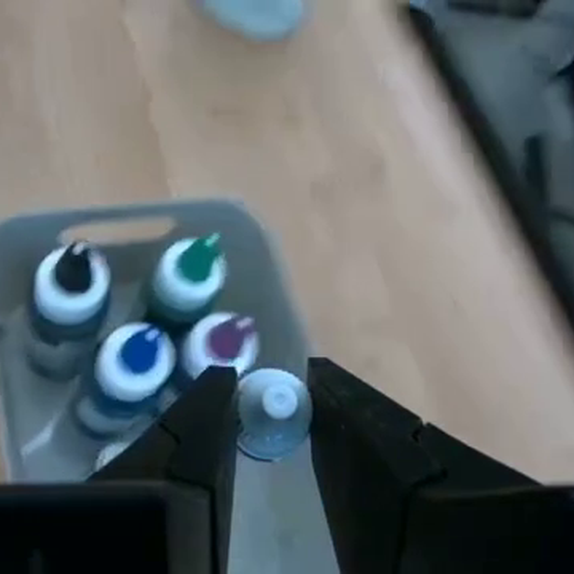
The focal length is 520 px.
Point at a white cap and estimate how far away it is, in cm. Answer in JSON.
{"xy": [67, 308], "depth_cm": 19.6}
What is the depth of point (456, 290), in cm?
39.7
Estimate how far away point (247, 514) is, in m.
0.275
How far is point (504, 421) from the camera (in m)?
0.360
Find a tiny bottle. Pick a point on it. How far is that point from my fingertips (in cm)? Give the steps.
Where the fingertips would meet: at (271, 378), depth: about 10.9 cm
Tiny bottle: at (134, 361), depth: about 19.3 cm
Ahead = object depth - fingertip depth = 19.3 - 10.9 = 8.4 cm
Right of the fingertips: about -4.3 cm
Down from the fingertips: about 0.8 cm
Total distance = sqrt(ahead^2 + right^2 + down^2) = sqrt(8.4^2 + (-4.3)^2 + 0.8^2) = 9.5 cm
